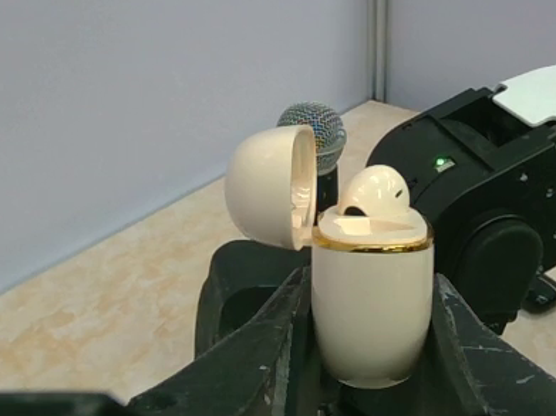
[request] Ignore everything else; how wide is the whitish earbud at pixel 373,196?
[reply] 12 millimeters.
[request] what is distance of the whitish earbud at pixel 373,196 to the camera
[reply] 110 millimeters.
